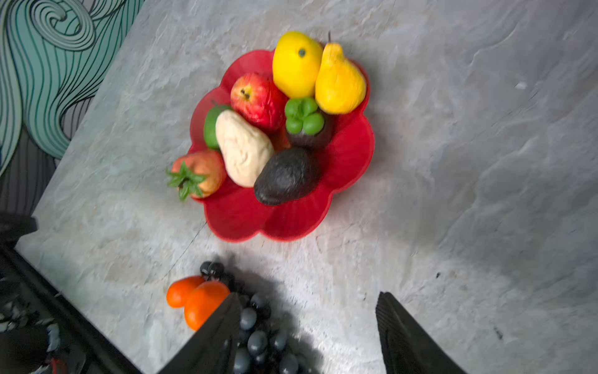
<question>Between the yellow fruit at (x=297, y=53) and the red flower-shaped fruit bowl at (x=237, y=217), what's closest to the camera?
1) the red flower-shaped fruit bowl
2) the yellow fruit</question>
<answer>2</answer>
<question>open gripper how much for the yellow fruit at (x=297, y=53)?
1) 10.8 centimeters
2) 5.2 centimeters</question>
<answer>2</answer>
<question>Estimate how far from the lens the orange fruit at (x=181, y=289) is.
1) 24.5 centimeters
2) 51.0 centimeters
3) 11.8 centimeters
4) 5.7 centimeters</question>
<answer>1</answer>
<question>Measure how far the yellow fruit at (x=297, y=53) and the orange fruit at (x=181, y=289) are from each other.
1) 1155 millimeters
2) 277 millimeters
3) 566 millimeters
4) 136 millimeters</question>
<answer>2</answer>
